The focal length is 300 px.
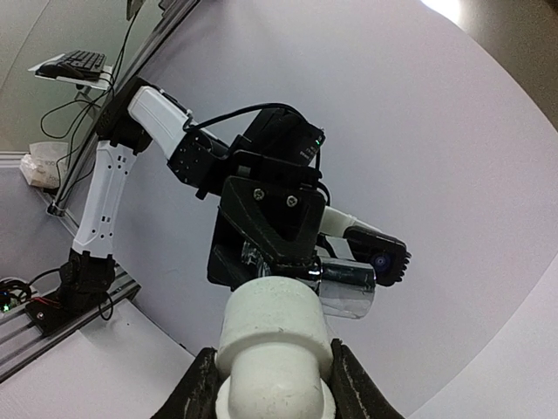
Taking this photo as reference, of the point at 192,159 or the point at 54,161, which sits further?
the point at 54,161

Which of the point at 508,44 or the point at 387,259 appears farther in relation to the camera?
the point at 508,44

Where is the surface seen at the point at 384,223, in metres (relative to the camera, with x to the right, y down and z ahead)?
(0.222, 0.025, 0.566)

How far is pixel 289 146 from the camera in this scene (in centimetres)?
27.1

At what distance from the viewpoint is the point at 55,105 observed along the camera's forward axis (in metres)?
1.074

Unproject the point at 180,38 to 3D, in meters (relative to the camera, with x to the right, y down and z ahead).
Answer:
(-0.207, -0.386, 0.582)

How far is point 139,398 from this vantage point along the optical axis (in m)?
0.433

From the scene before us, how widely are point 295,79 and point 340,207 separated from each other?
0.882 ft

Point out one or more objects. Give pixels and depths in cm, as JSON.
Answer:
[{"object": "silver faucet", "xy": [354, 284], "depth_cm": 13.1}, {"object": "fitting", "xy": [275, 335], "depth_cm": 7.7}]

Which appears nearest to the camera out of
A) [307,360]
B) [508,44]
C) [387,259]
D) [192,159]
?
[307,360]

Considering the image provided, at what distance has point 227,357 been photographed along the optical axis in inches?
3.15

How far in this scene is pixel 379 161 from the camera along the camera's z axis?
0.555 meters

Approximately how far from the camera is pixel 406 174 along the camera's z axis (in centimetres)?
55.0

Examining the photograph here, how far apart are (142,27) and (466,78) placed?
2.665 feet

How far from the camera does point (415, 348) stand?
58.3 cm

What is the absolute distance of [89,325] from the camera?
490 millimetres

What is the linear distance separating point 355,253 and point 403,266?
0.038 m

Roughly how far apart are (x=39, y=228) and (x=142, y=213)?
0.275m
